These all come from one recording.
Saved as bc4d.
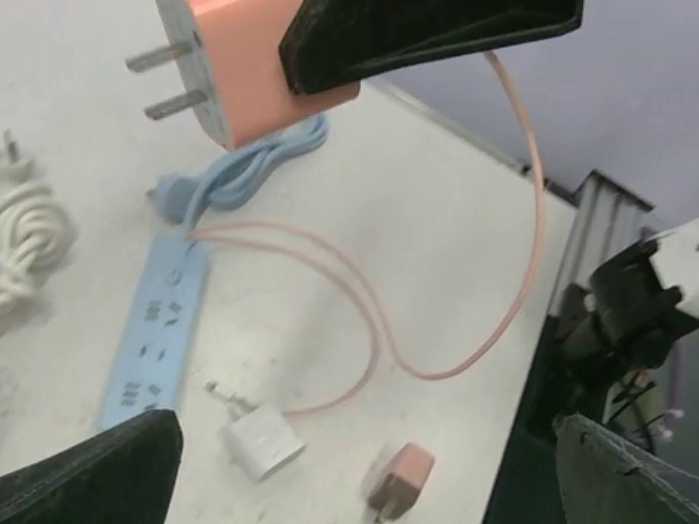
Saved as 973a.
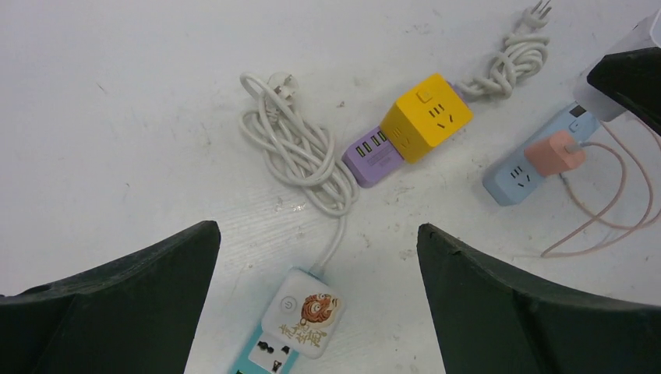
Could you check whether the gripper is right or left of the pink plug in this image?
Left.
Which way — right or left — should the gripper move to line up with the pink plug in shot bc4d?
Left.
